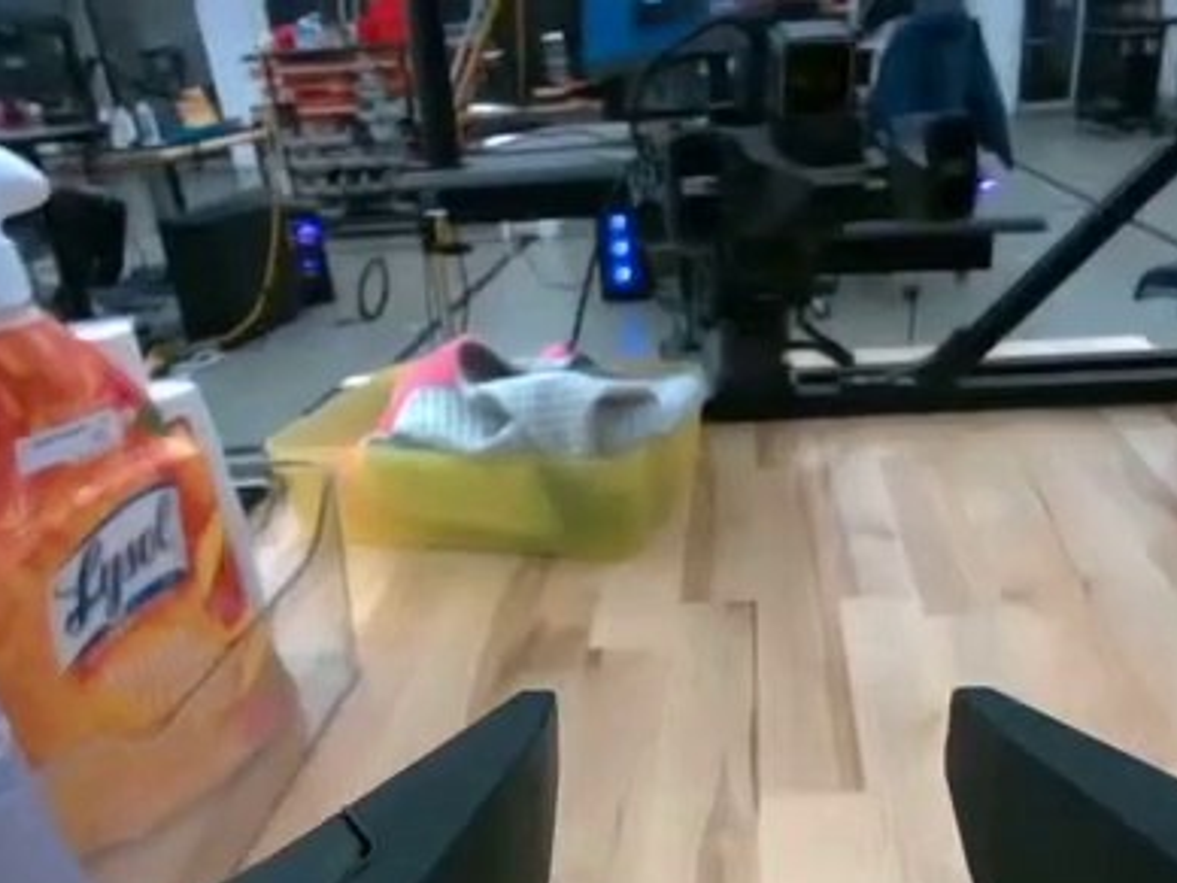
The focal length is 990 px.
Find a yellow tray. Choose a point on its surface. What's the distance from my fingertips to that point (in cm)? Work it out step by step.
Where the fingertips would meet: pixel (760, 726), depth ≈ 11.0 cm
Yellow tray: pixel (556, 505), depth ≈ 58.3 cm
Forward = object depth − fingertip depth = 58.3 − 11.0 = 47.3 cm
Right of the fingertips ≈ -7.7 cm
Down from the fingertips ≈ -4.8 cm
Total distance = √(forward² + right² + down²) = √(47.3² + (-7.7)² + (-4.8)²) = 48.2 cm
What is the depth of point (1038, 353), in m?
0.849
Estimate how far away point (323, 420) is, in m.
0.676
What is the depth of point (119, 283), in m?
4.615
